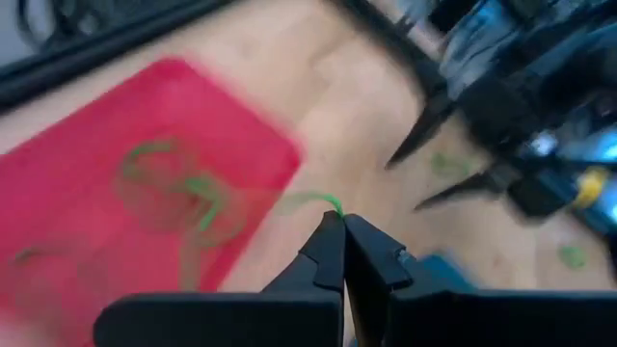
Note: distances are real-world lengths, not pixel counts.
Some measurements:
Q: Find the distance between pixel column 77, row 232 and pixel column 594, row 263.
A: 27.9 inches
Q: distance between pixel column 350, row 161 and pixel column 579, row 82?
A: 8.1 inches
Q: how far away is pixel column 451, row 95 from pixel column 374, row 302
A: 11.3 inches
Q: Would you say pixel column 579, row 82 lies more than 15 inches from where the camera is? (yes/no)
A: no
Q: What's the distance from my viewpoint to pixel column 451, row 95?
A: 11.9 inches
